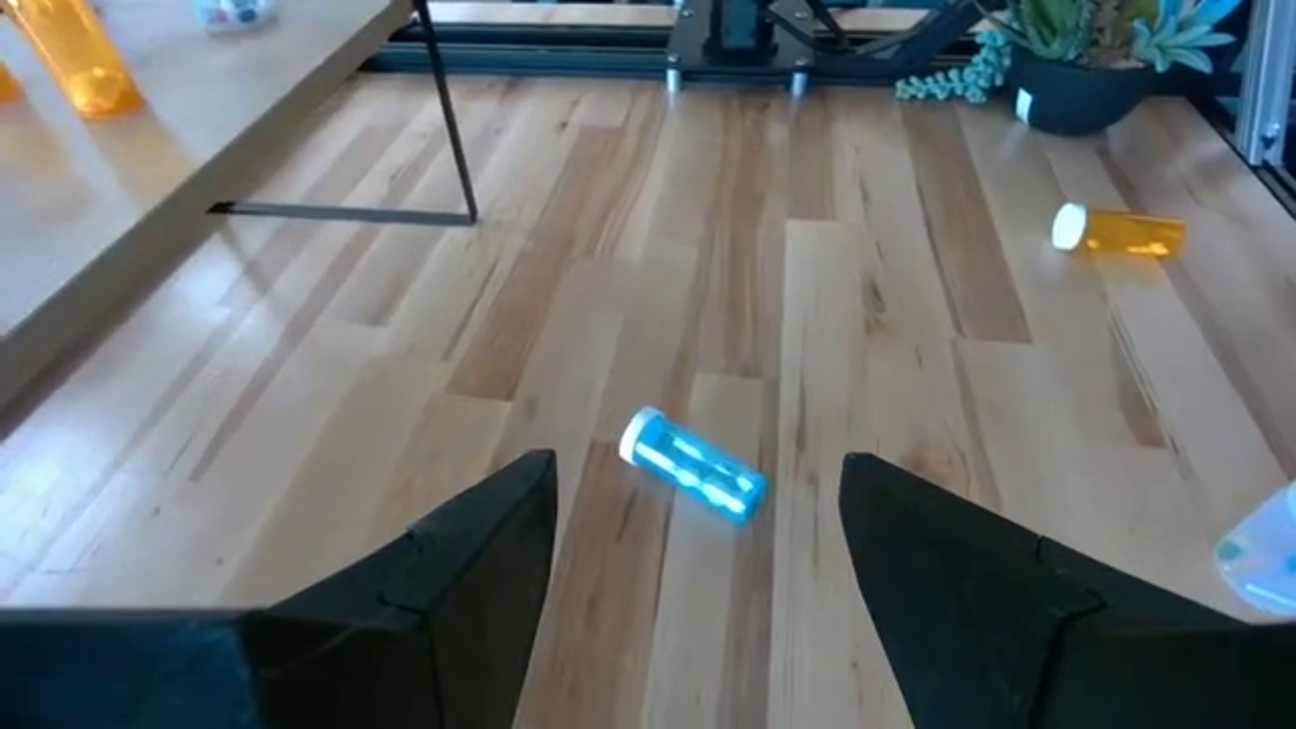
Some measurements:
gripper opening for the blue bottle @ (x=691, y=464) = 0.024 metres
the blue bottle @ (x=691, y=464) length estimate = 0.066 metres
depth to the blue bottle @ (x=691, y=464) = 0.285 metres
